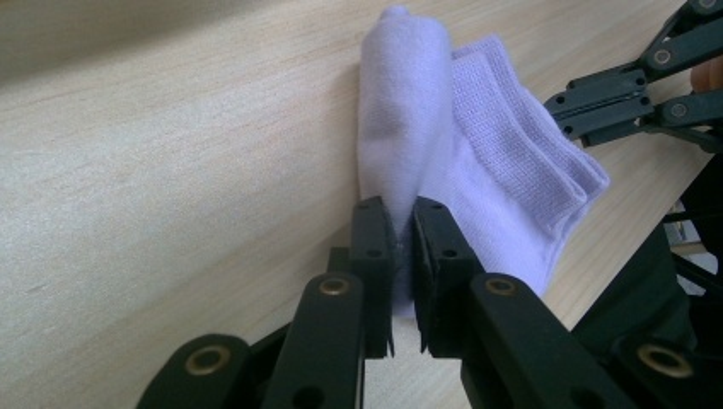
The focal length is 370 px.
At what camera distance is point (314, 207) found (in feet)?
0.395

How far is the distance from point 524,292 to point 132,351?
0.096 meters

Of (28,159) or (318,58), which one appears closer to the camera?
(28,159)

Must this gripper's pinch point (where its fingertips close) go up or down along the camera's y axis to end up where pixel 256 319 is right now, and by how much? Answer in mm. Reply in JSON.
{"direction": "down", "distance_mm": 27}

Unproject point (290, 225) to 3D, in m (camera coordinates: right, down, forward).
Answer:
(-0.022, 0.007, 0.116)

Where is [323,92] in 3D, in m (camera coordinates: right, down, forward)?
(-0.013, -0.038, 0.126)

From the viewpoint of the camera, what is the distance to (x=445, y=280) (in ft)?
0.236

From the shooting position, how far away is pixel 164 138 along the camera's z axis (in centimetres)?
10.3

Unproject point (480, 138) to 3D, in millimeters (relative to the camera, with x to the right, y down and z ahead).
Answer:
(41, -23, 127)

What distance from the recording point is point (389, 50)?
92 millimetres

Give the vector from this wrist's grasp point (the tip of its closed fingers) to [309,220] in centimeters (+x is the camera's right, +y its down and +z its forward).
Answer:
(-2.6, -0.2, 0.6)

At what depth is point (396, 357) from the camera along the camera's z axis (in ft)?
0.425

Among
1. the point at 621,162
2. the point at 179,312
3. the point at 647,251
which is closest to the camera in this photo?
the point at 179,312

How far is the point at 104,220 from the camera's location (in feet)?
0.312

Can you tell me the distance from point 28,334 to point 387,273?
0.087 meters

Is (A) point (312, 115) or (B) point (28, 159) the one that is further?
(A) point (312, 115)

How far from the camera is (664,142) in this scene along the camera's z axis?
217 mm

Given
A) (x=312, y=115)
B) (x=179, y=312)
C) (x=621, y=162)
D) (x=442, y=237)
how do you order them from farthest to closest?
(x=621, y=162) > (x=312, y=115) > (x=179, y=312) > (x=442, y=237)

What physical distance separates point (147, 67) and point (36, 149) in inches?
1.35

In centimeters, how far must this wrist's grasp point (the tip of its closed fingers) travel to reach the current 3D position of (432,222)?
3.0

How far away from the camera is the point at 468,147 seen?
125mm

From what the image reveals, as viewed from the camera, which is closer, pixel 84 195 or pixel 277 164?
pixel 84 195

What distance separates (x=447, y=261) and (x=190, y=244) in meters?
0.072

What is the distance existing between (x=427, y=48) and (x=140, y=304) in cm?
9.9

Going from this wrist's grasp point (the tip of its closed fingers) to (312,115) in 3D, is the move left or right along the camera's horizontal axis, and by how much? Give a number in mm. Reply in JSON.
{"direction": "left", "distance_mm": 26}

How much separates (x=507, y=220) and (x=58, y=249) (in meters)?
0.124

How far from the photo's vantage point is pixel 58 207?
91mm
